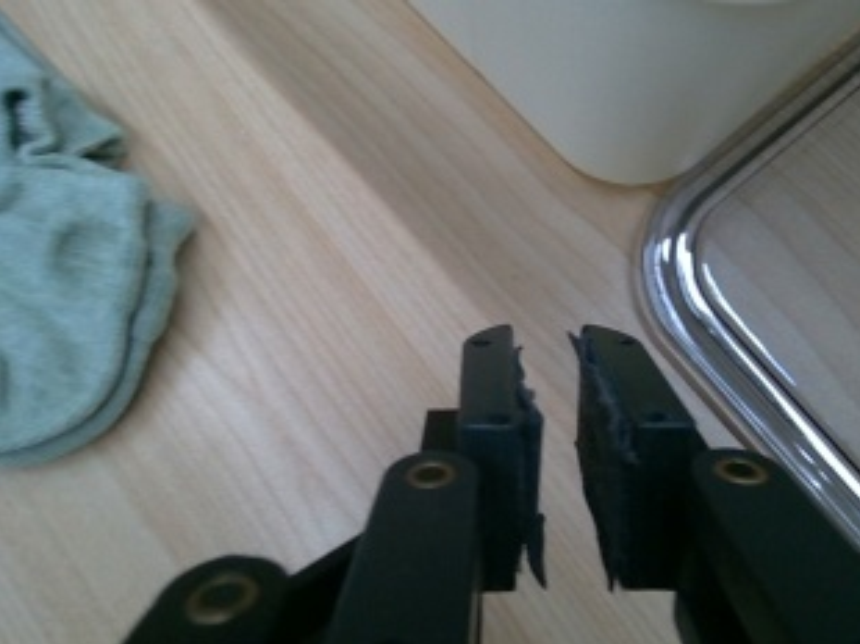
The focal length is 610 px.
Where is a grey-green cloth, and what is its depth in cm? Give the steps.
Position in the image: (45, 242)
Edges: (49, 70), (49, 456)
Apparent size = 456 - 70 = 386 px
True size ≈ 10.2 cm
Depth = focal length * true size / apparent size = 610 * 10.2 / 386 = 16.1 cm
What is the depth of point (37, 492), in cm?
14.4
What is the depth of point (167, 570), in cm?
14.1
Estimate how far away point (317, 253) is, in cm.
15.6
